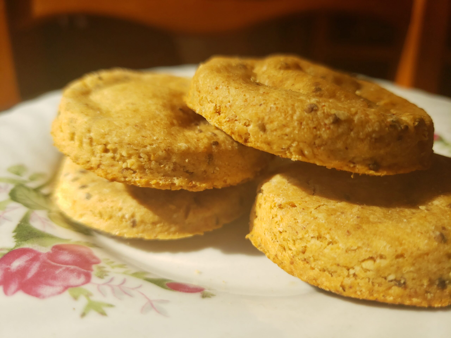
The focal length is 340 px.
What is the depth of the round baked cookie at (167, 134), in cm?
11.2
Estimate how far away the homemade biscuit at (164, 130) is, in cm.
11.2
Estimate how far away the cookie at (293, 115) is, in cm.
10.3
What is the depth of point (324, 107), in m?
0.096
